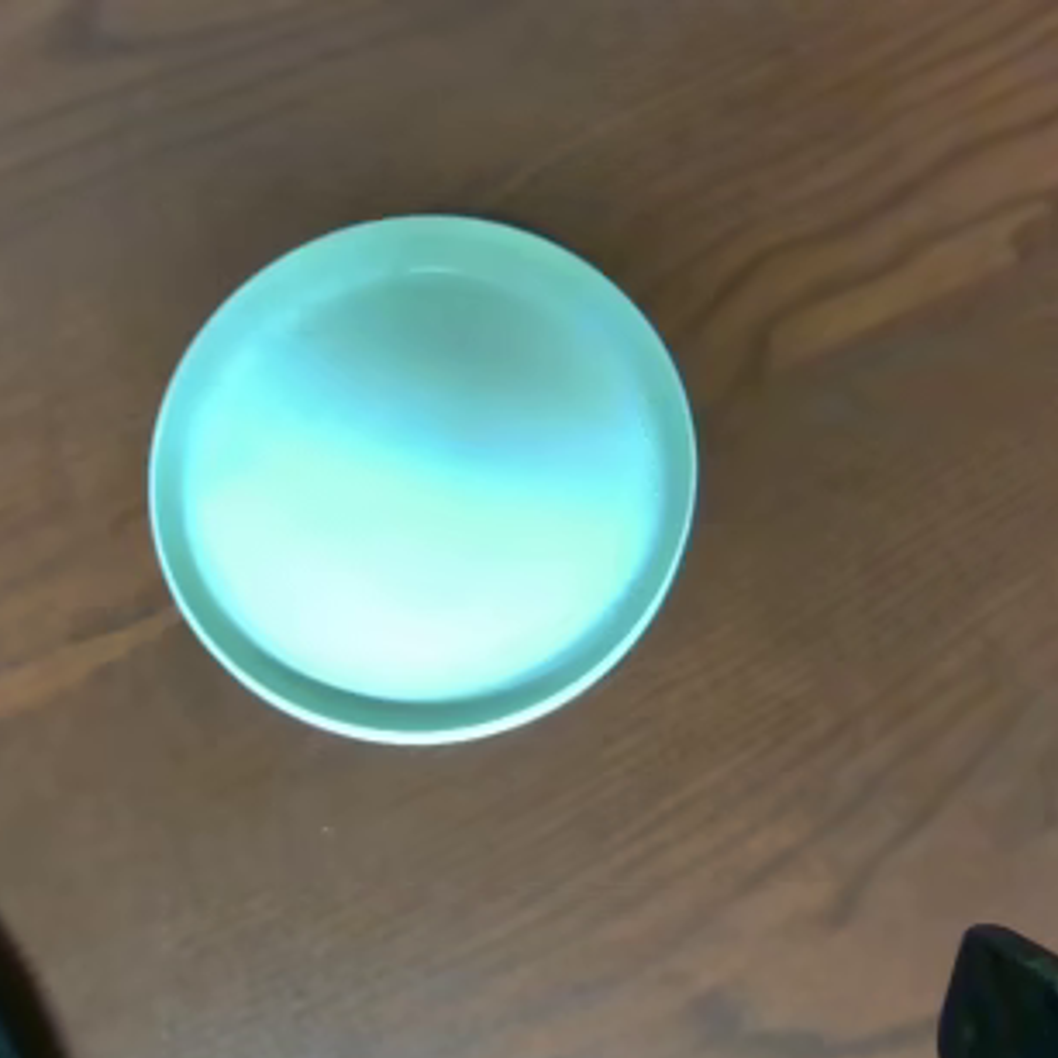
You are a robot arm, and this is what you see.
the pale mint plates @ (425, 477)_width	19.0 centimeters.
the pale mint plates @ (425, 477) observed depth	39.9 centimeters.
